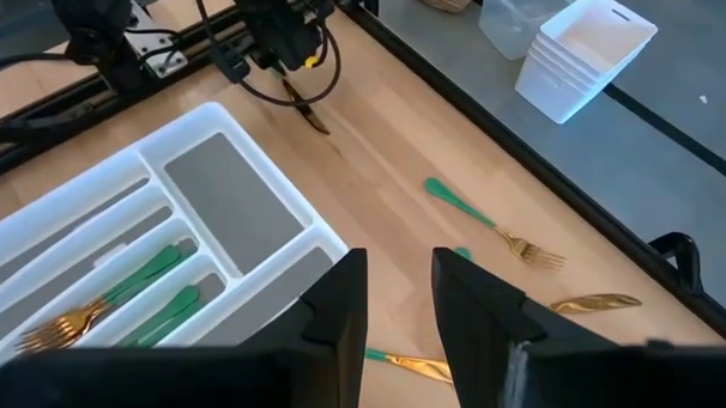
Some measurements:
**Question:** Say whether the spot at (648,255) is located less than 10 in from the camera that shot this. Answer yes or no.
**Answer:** no

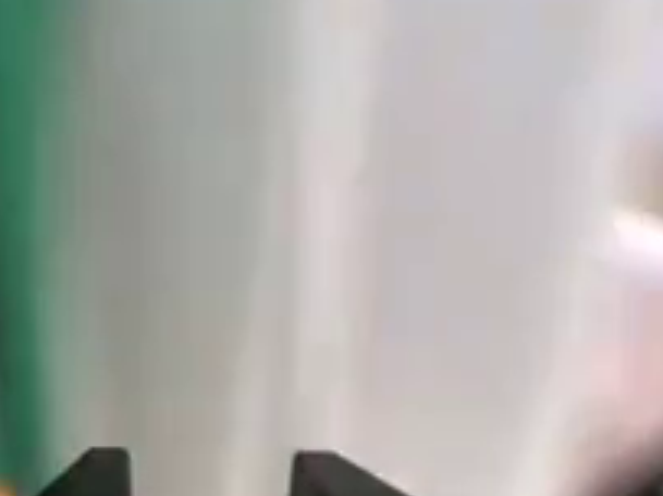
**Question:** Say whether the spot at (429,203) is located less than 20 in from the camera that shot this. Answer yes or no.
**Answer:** yes

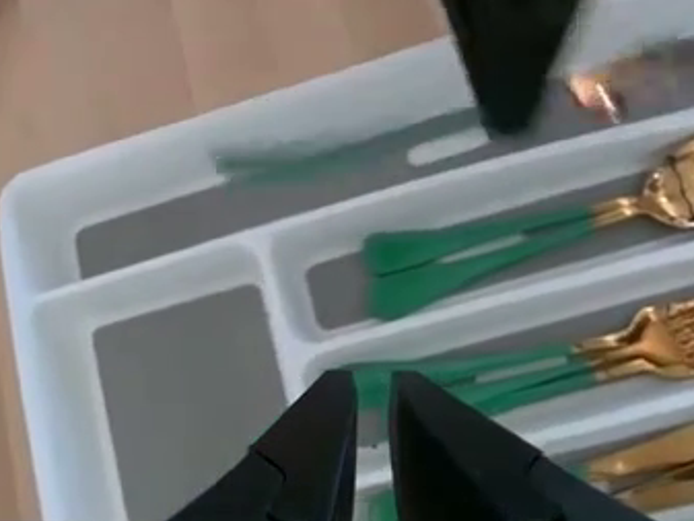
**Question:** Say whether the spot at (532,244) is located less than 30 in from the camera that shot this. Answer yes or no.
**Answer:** yes

